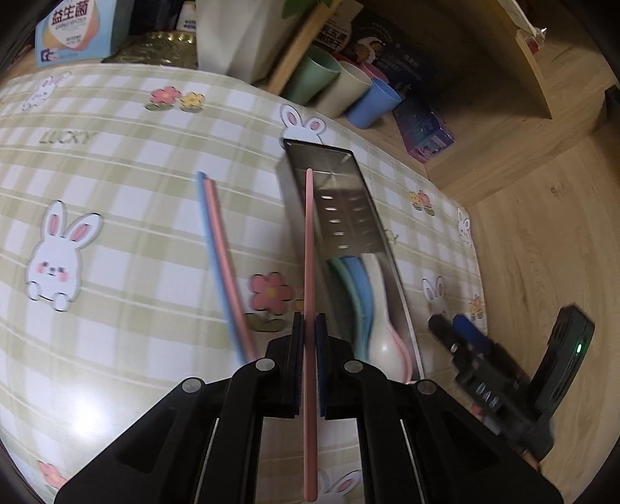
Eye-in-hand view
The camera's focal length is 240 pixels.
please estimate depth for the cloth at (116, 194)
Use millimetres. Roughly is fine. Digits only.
161

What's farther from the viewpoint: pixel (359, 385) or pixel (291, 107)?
pixel (291, 107)

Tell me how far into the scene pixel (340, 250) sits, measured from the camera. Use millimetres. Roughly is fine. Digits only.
263

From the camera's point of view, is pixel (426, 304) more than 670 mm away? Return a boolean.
False

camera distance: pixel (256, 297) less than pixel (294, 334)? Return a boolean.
False

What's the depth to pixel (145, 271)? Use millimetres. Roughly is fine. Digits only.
160

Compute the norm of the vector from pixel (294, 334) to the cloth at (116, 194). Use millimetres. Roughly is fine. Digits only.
202

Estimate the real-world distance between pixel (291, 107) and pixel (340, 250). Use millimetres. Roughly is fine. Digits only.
217

